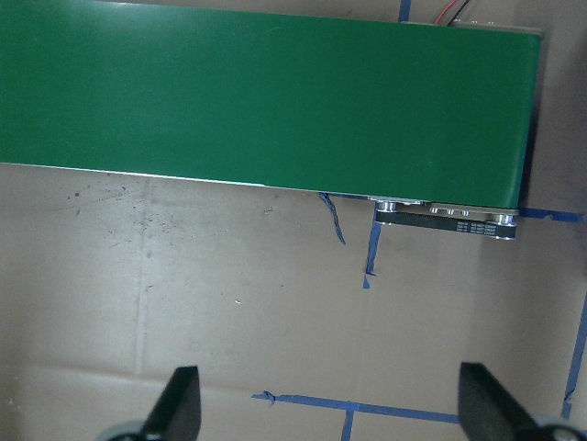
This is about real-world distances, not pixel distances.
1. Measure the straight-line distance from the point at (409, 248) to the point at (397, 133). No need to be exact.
around 5 inches
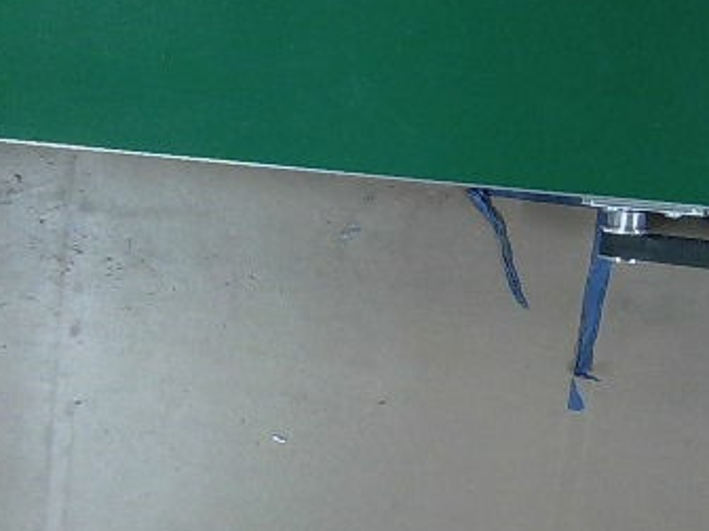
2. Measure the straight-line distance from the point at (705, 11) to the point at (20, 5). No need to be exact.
around 10 inches
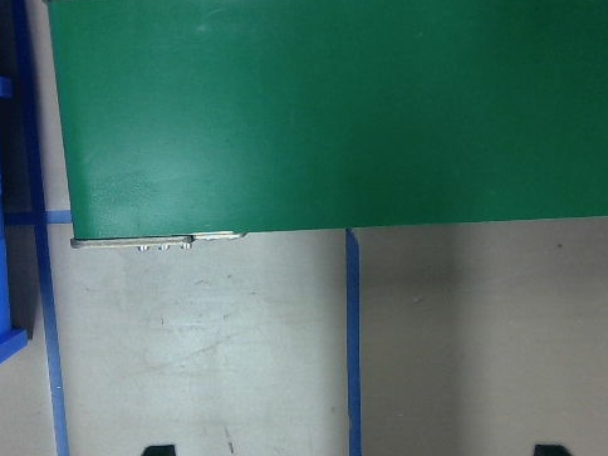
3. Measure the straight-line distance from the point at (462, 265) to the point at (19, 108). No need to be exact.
around 14 inches
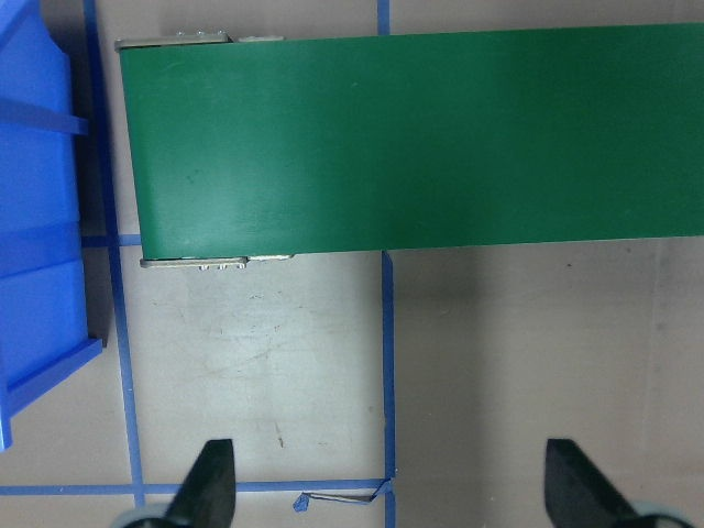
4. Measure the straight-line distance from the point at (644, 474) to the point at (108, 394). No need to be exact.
around 20 inches
